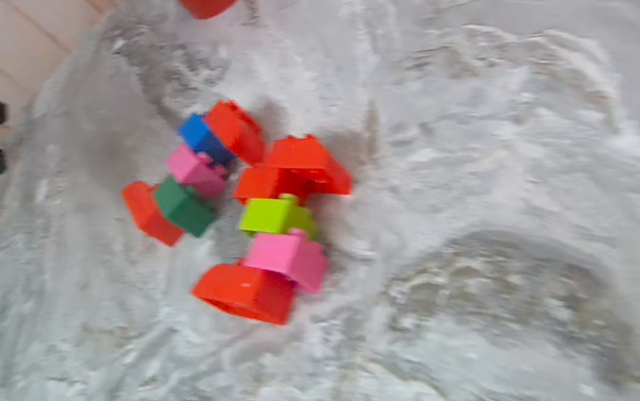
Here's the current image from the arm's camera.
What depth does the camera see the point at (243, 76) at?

Approx. 18.6 in

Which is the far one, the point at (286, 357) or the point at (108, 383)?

The point at (108, 383)

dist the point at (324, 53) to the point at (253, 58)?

Approx. 3.4 in

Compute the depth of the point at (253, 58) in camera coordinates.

Approx. 19.0 in

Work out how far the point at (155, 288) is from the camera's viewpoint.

Approx. 16.0 in

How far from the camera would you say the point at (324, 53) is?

Approx. 16.7 in

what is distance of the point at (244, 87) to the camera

Approx. 18.3 in

